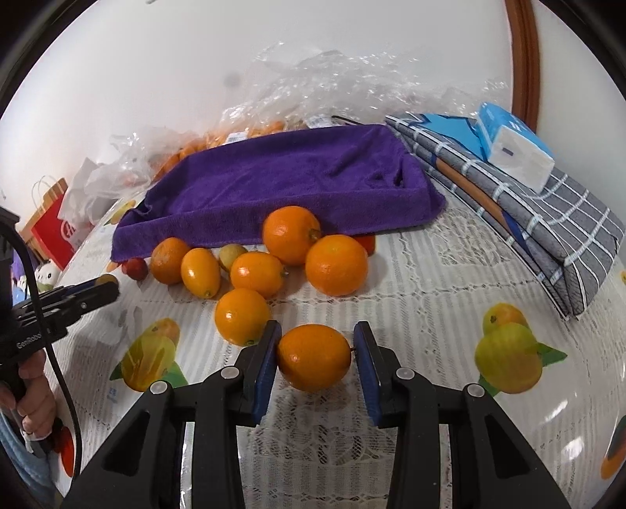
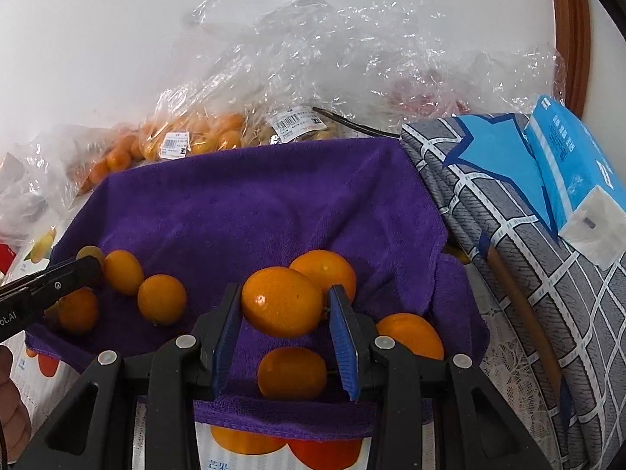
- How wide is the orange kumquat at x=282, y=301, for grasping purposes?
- 3.4 cm
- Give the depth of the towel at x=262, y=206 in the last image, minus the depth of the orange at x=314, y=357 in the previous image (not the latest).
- 13.0 cm
